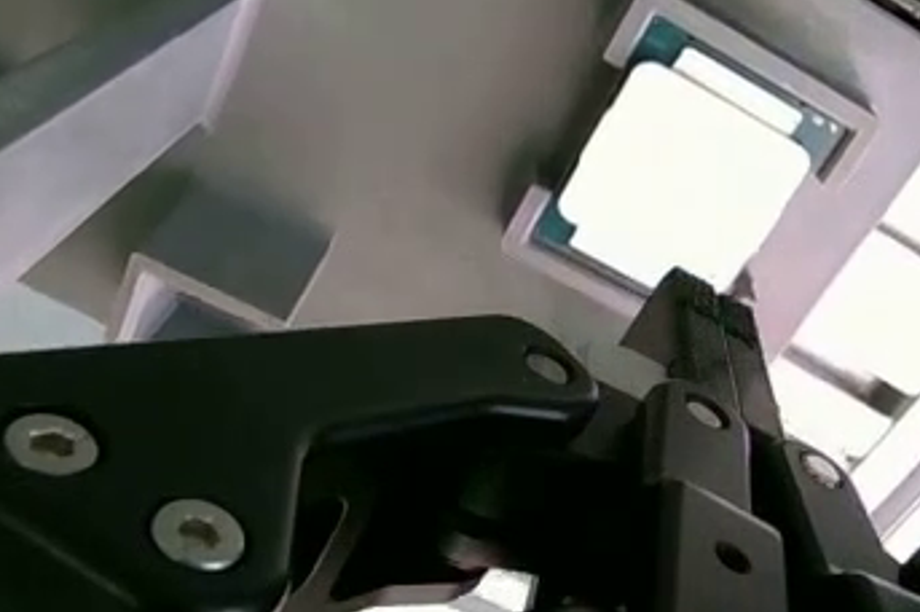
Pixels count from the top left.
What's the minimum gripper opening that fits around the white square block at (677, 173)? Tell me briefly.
My estimate is 0.043 m.
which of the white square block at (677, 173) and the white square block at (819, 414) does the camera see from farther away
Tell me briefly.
The white square block at (819, 414) is farther.
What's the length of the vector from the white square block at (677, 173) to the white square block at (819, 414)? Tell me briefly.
Estimated: 0.087 m.
